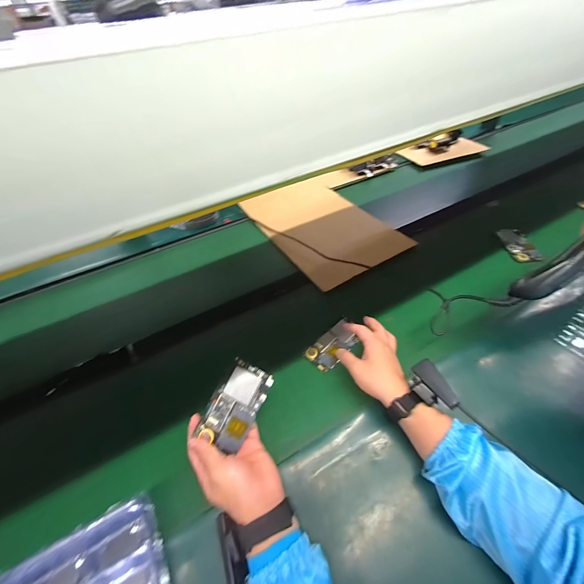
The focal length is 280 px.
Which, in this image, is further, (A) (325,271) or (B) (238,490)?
(A) (325,271)

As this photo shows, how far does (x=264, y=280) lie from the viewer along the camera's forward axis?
974 mm

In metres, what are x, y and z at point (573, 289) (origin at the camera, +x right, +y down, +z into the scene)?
(0.618, -0.006, 0.613)

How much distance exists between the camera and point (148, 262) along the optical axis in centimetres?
109.0

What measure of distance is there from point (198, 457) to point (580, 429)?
0.583m

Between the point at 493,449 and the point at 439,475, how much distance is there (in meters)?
0.075

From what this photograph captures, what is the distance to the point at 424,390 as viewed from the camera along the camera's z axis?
38.8cm

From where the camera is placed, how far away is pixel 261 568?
0.964ft

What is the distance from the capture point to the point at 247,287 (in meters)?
0.968

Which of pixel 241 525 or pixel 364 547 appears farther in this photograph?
pixel 364 547

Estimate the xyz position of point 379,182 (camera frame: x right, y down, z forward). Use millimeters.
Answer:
(322, -405, 1028)

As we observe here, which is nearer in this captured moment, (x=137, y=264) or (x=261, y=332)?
(x=261, y=332)

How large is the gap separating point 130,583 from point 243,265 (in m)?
0.764

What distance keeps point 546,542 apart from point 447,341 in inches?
12.80

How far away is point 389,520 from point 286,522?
147mm

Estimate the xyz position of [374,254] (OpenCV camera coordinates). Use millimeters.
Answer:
(190, -86, 643)

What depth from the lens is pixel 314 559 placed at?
11.92 inches

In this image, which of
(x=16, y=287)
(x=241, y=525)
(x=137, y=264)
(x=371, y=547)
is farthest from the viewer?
(x=137, y=264)

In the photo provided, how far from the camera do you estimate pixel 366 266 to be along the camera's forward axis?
0.623 meters

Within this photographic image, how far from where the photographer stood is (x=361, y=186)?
1029 mm

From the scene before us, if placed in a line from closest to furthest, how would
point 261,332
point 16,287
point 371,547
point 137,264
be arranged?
point 371,547 < point 261,332 < point 16,287 < point 137,264

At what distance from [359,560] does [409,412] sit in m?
0.189

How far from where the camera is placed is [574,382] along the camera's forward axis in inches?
18.63
